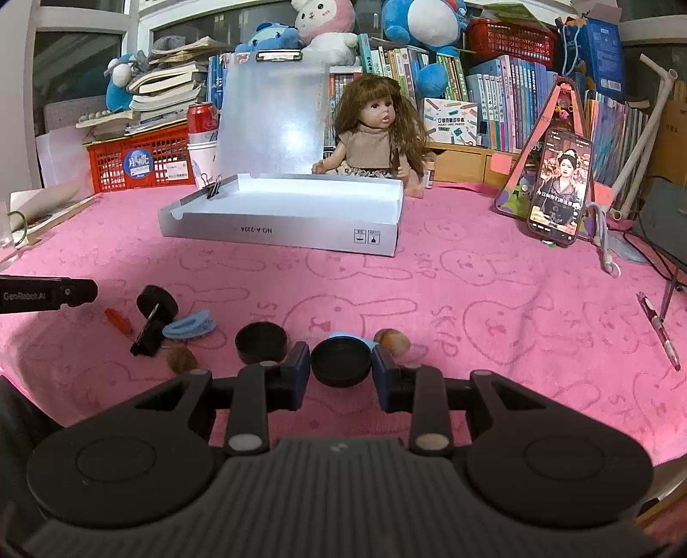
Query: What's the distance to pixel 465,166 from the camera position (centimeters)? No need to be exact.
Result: Roughly 62 centimeters.
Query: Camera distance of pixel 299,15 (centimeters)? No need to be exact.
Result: 61 centimeters or so.
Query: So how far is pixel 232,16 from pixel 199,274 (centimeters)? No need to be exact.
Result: 88 centimeters or so.
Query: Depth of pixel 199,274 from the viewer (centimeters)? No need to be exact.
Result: I'd say 29 centimeters.
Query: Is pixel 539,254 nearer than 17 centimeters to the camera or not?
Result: nope
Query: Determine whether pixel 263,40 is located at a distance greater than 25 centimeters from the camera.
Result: yep
